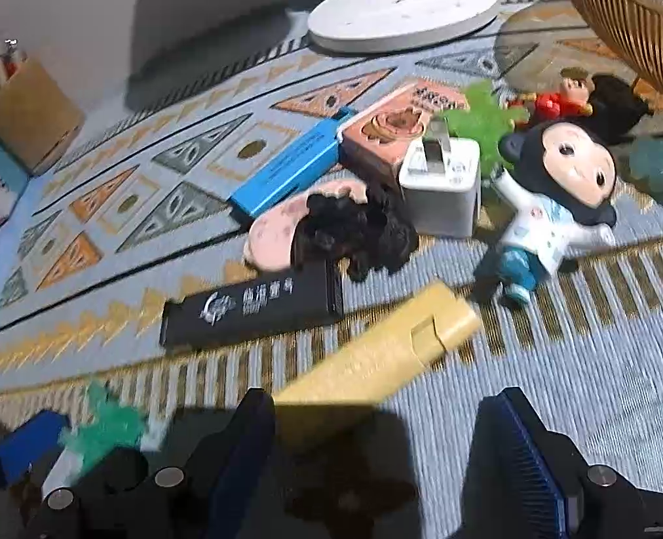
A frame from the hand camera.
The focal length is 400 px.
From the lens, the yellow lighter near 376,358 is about 12.5 cm away.
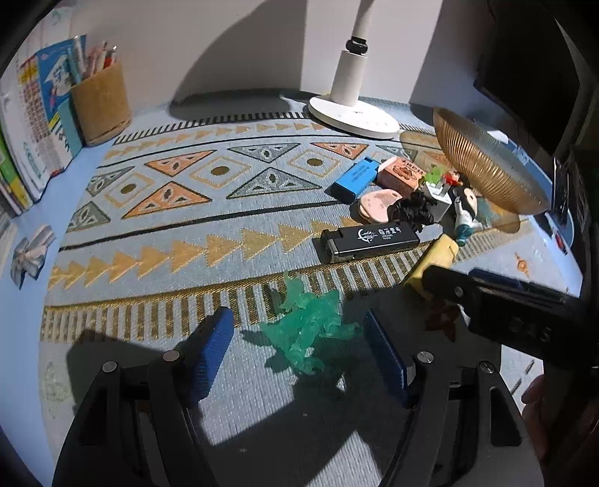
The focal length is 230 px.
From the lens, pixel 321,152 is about 24.8 cm away.
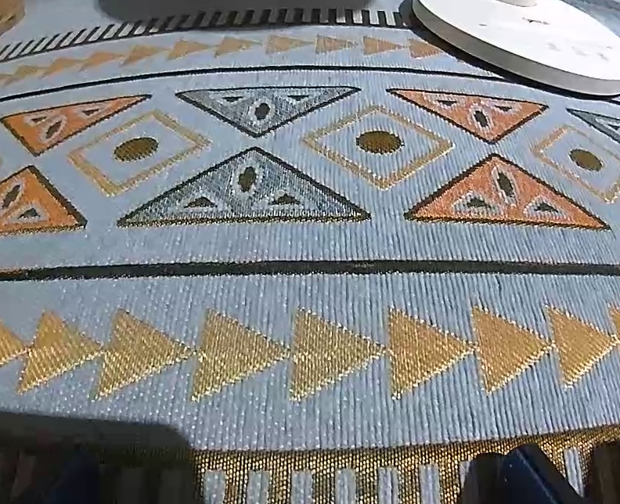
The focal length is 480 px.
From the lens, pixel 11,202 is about 16.8 cm away.
